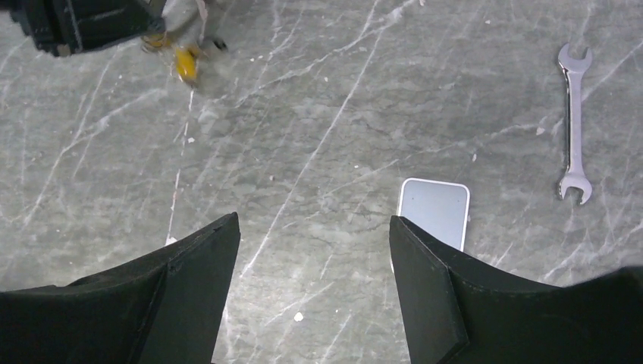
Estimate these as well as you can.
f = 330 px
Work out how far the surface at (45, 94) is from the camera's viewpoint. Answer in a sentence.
I'd say 42.4 cm.
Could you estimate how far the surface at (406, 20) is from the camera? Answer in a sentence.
The depth is 37.6 cm.
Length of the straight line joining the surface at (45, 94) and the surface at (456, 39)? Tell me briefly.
About 51.9 cm.
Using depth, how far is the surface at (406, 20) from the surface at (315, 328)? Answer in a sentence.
My estimate is 36.6 cm.
